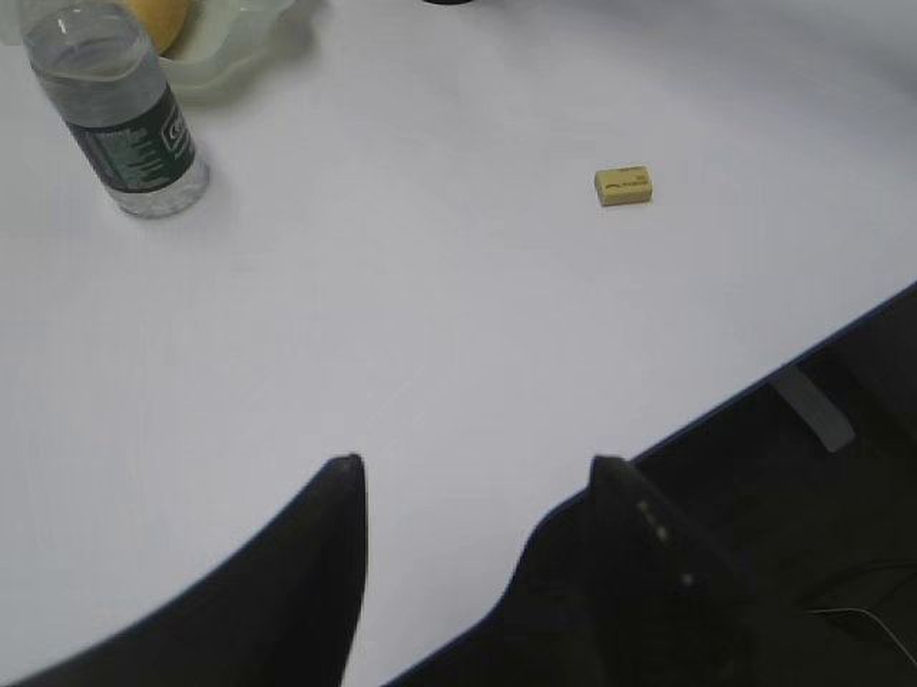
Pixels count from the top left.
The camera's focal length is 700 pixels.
**Is the breadth of the small yellow eraser smaller than 0.4 in? (Y/N)**
N

**How long is the small yellow eraser, as best you can tell, in inches?**
about 1.3 in

**How far back from the lens is the small yellow eraser, in inches?**
about 17.3 in

